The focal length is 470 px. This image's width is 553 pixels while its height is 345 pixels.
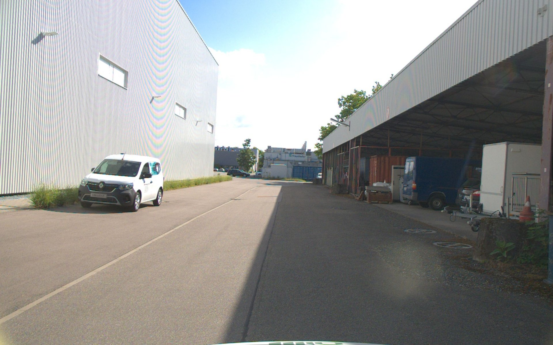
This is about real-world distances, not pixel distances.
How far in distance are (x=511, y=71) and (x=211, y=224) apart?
11.1 metres

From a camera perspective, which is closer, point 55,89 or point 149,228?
point 149,228

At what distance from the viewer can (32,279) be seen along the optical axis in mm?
6349

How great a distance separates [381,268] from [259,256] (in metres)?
2.21

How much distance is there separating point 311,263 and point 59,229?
246 inches

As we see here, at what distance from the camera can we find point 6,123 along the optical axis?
15952 mm

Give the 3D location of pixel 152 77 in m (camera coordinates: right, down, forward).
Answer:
(-8.96, -6.17, 32.52)

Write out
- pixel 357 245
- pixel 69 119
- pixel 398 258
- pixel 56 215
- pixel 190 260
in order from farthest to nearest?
pixel 69 119
pixel 56 215
pixel 357 245
pixel 398 258
pixel 190 260

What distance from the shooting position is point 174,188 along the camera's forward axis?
29.9 meters

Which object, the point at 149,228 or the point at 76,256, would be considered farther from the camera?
the point at 149,228

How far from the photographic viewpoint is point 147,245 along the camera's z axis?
9487 mm

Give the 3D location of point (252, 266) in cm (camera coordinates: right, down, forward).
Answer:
(-46, 147, 741)

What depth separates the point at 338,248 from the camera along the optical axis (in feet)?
31.0

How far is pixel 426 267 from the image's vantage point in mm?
7624

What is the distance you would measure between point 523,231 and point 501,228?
0.35 m

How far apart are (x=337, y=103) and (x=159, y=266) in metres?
65.9

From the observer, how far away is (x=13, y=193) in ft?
54.7

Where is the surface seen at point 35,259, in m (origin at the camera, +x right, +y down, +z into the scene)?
(-3.98, 1.39, 7.54)

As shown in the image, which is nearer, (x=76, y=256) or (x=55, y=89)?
(x=76, y=256)

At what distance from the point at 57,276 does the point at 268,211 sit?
11.4 m

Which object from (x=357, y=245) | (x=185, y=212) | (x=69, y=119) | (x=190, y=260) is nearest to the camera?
(x=190, y=260)

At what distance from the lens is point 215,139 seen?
6130 cm

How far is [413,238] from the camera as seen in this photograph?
11.2 m
